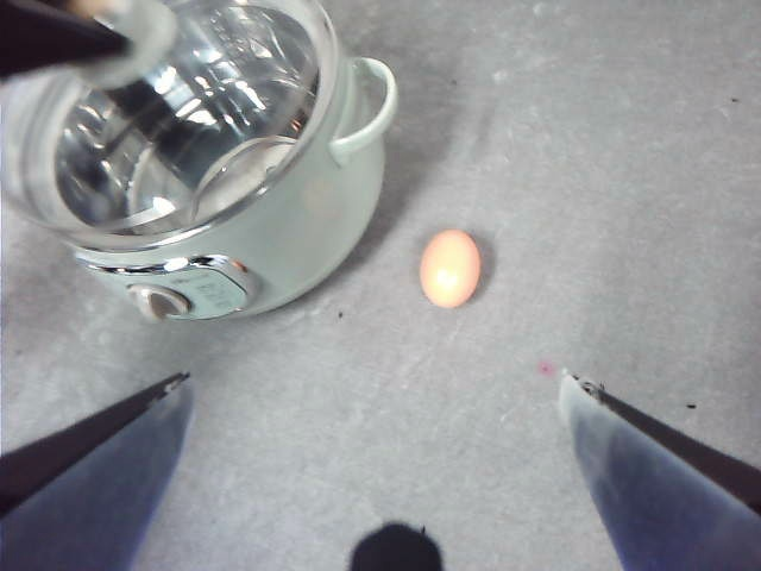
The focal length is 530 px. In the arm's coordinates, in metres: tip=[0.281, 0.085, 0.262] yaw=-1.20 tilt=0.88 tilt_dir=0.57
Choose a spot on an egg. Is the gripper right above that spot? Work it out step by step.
Egg: pixel (450, 262)
Where the gripper would land: (470, 499)
Offset right in the image: about -0.001 m
Offset up in the image: about 0.149 m
Image right, in the arm's axes = (cos(yaw), sin(yaw)) = (cos(-1.20), sin(-1.20)) = (0.362, -0.932)
Image up, in the arm's axes = (-sin(yaw), cos(yaw)) = (0.932, 0.362)
Move = offset right * image right + offset up * image up = -0.001 * (0.362, -0.932) + 0.149 * (0.932, 0.362) = (0.139, 0.055) m
New position = tip + move = (0.281, 0.085) + (0.139, 0.055) = (0.420, 0.140) m
Length of the move = sqrt(0.139^2 + 0.055^2) = 0.149 m
Lined up (within 0.02 m)? 0.149 >= 0.02, so no
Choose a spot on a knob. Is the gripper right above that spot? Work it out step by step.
Knob: pixel (157, 302)
Where the gripper would land: (470, 499)
Offset right in the image: about -0.188 m
Offset up in the image: about 0.112 m
Image right, in the arm's axes = (cos(yaw), sin(yaw)) = (cos(-1.20), sin(-1.20)) = (0.362, -0.932)
Image up, in the arm's axes = (-sin(yaw), cos(yaw)) = (0.932, 0.362)
Move = offset right * image right + offset up * image up = -0.188 * (0.362, -0.932) + 0.112 * (0.932, 0.362) = (0.036, 0.216) m
New position = tip + move = (0.281, 0.085) + (0.036, 0.216) = (0.317, 0.301) m
Length of the move = sqrt(0.036^2 + 0.216^2) = 0.219 m
Lined up (within 0.02 m)? 0.219 >= 0.02, so no
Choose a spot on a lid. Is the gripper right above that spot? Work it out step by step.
Lid: pixel (127, 151)
Where the gripper would land: (470, 499)
Offset right in the image: about -0.254 m
Offset up in the image: about 0.257 m
Image right, in the arm's axes = (cos(yaw), sin(yaw)) = (cos(-1.20), sin(-1.20)) = (0.362, -0.932)
Image up, in the arm's axes = (-sin(yaw), cos(yaw)) = (0.932, 0.362)
Move = offset right * image right + offset up * image up = -0.254 * (0.362, -0.932) + 0.257 * (0.932, 0.362) = (0.148, 0.330) m
New position = tip + move = (0.281, 0.085) + (0.148, 0.330) = (0.429, 0.415) m
Length of the move = sqrt(0.148^2 + 0.330^2) = 0.362 m
Lined up (within 0.02 m)? 0.362 >= 0.02, so no
